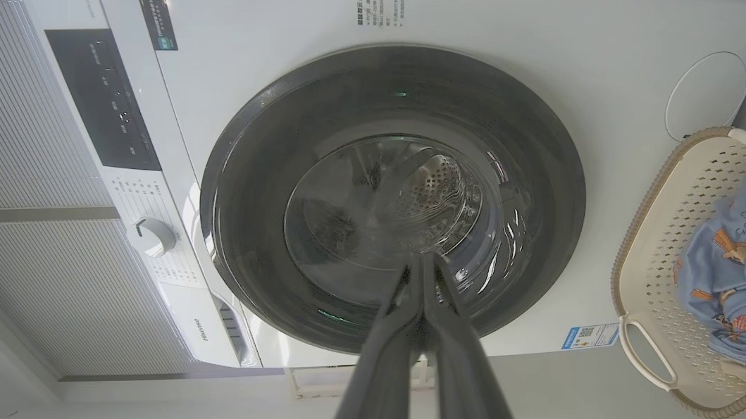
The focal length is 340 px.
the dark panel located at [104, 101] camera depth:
34.4 cm
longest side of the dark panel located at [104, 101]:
14.6 cm
